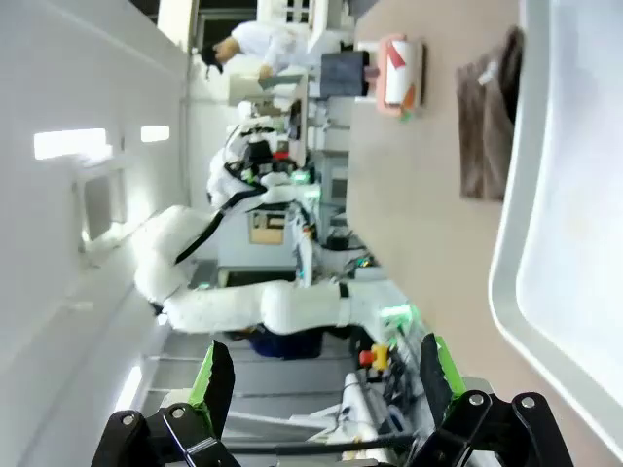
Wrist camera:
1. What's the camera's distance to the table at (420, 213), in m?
Maybe 0.547 meters.
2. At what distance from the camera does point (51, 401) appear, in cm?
About 173.7 centimeters from the camera.
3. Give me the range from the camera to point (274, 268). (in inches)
About 226.6 inches.
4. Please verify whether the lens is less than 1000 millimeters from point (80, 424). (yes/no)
no
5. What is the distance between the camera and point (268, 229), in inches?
Looks like 130.6 inches.
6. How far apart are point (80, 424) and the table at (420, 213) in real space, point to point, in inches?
It's about 111.5 inches.
